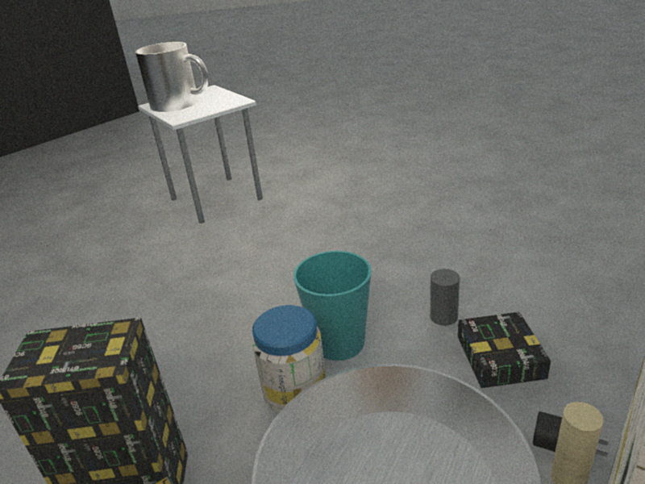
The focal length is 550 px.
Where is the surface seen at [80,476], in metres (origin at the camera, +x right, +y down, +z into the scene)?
(-0.201, 0.195, 0.453)

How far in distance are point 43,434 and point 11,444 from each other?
204 millimetres

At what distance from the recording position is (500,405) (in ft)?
1.848

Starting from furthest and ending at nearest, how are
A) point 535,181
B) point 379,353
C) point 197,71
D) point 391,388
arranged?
point 197,71
point 535,181
point 379,353
point 391,388

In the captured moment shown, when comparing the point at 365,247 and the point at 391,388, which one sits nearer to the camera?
the point at 391,388

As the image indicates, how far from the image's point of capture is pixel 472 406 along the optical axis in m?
0.525

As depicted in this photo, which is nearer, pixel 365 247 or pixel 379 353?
pixel 379 353

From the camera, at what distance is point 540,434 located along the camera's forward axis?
506 mm

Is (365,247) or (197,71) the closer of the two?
(365,247)

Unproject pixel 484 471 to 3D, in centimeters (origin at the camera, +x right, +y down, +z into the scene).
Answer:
(14.8, 20.9, 49.7)

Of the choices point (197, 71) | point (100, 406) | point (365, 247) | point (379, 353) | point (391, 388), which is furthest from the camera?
point (197, 71)

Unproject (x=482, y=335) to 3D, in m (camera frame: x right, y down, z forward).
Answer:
(0.180, 0.105, 0.612)

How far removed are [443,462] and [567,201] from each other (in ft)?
1.853

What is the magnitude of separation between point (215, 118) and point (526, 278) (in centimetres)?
63.2

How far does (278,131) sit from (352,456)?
0.934 m

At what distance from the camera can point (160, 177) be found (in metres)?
1.148

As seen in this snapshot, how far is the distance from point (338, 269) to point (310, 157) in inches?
21.83

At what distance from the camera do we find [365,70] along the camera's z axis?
5.635ft

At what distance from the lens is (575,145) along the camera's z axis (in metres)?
1.091

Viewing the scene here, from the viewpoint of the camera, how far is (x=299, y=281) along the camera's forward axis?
62.4cm

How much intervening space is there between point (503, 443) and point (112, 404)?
33.7cm

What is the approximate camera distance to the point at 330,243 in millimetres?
864

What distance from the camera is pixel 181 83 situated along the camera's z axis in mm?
899
